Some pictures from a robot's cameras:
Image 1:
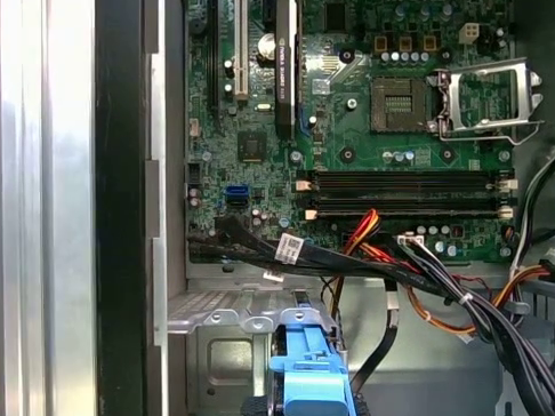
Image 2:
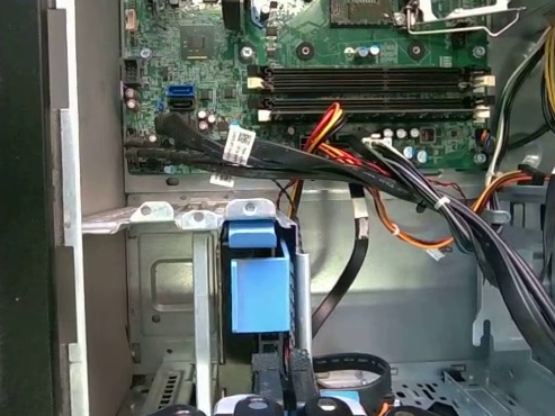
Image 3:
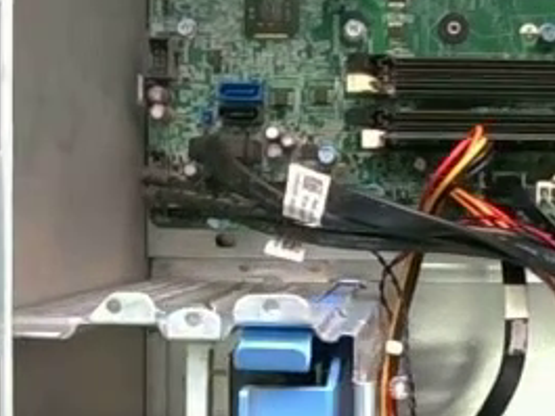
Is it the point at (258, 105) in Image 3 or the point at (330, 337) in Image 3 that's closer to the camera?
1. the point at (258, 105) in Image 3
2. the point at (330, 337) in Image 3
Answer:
2
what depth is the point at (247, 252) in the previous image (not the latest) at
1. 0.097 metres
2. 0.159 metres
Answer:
2
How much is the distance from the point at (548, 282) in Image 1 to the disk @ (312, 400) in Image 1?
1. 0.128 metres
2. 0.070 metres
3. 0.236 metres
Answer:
3
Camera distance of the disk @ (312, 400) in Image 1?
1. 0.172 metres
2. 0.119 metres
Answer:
2
